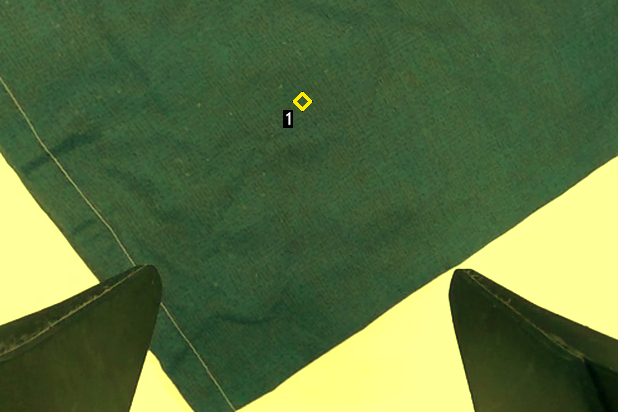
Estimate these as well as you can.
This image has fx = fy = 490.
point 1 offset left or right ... 0.7 cm to the left
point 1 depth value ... 27.8 cm
